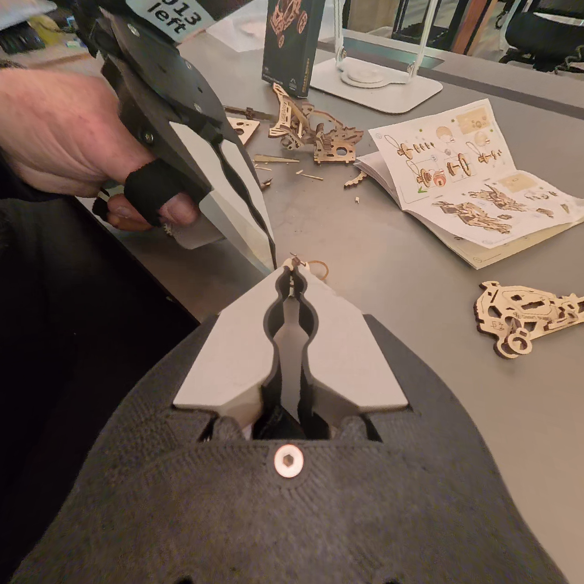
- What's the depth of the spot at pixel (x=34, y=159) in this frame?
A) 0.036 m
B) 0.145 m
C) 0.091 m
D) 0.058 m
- B
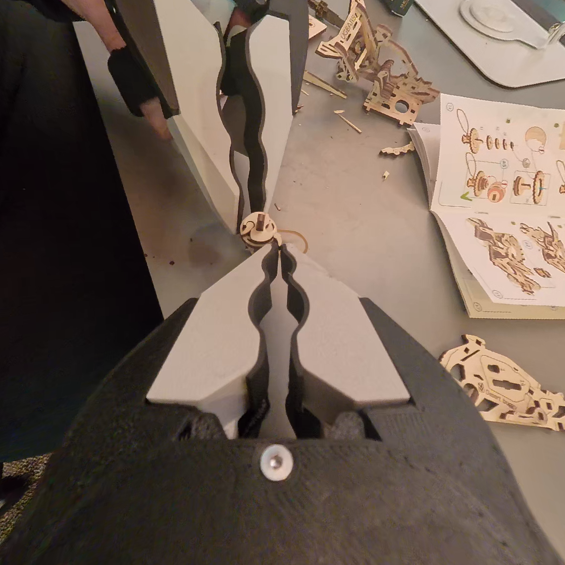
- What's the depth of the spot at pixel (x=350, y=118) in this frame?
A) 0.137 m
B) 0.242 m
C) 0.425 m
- B
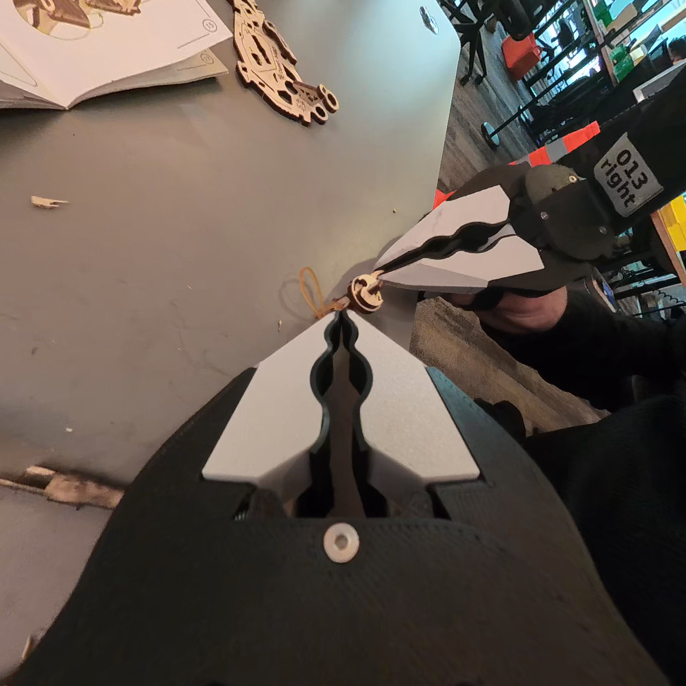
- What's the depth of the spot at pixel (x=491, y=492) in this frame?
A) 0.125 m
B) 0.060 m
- B
